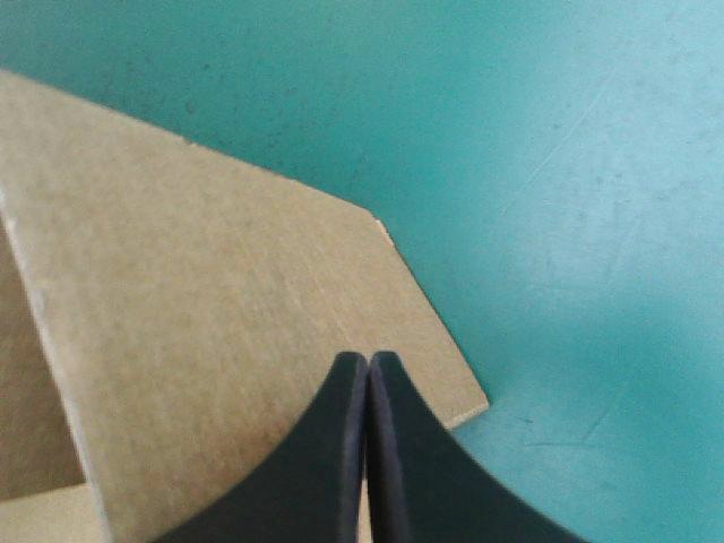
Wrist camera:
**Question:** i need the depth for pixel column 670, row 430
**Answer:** Roughly 204 mm

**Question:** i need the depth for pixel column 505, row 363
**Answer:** Roughly 231 mm

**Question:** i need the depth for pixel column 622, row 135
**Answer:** Roughly 217 mm

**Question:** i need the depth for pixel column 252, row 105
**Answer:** Roughly 300 mm

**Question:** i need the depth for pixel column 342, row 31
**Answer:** Roughly 277 mm

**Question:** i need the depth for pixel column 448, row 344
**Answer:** Roughly 234 mm

